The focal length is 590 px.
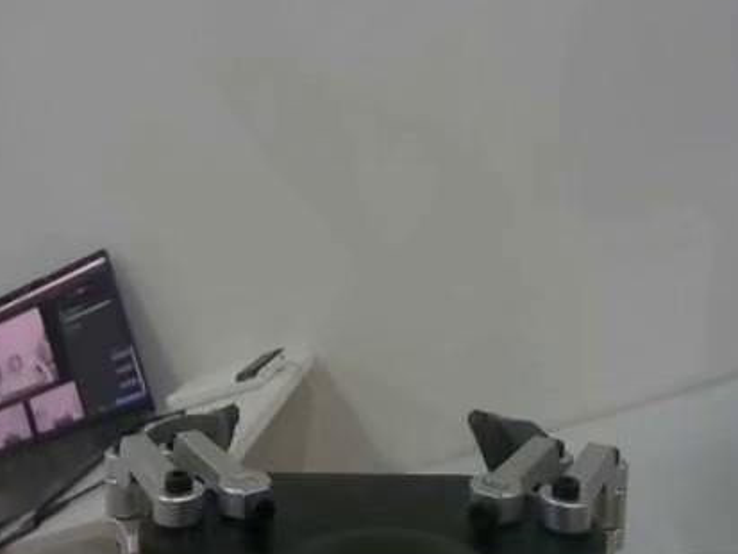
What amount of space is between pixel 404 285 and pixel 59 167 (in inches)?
21.12

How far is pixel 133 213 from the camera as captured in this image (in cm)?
82.9

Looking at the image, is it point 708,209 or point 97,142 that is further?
point 97,142

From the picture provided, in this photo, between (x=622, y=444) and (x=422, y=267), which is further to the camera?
(x=422, y=267)

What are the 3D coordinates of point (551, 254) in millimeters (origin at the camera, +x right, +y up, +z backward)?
(218, 27, -723)

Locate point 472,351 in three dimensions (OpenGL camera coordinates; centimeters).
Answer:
(13.2, -9.5, -76.6)

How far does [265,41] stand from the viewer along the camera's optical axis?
740mm

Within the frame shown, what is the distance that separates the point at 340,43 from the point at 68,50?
15.62 inches

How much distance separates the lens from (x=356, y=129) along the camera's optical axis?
0.740 meters

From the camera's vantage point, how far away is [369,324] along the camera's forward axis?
2.589ft

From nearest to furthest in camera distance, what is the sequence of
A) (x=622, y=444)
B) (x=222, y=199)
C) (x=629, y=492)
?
1. (x=629, y=492)
2. (x=622, y=444)
3. (x=222, y=199)

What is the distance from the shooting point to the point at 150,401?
0.836 metres

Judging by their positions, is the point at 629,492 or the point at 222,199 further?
the point at 222,199

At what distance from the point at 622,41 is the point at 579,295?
0.950 feet

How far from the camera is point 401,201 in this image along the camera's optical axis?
74.7 cm

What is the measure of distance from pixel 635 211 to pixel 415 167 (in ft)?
0.852

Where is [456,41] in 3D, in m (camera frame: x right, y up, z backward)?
(0.102, 0.276, -0.695)

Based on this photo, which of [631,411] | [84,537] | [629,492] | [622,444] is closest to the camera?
[84,537]

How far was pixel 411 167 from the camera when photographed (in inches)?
28.97

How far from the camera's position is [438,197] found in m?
0.736

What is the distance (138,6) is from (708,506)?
2.828 ft

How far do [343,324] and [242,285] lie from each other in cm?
15.5

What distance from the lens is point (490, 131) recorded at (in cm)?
70.7
